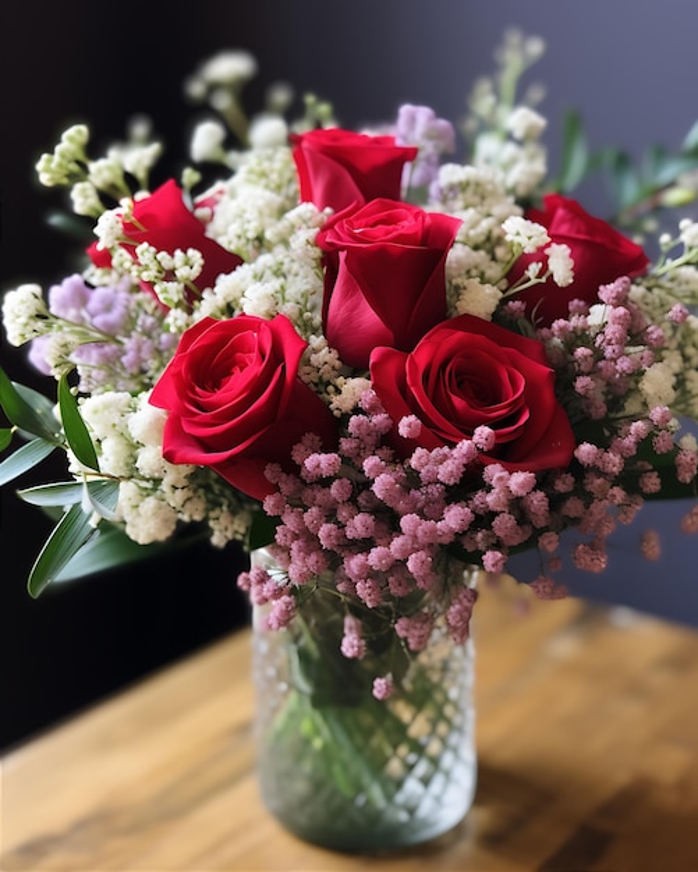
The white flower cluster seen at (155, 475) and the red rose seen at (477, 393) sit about 13.5 cm from each other.
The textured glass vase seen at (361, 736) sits 79.0 cm from the camera.
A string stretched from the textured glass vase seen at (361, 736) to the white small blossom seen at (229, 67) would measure 35.6 cm.
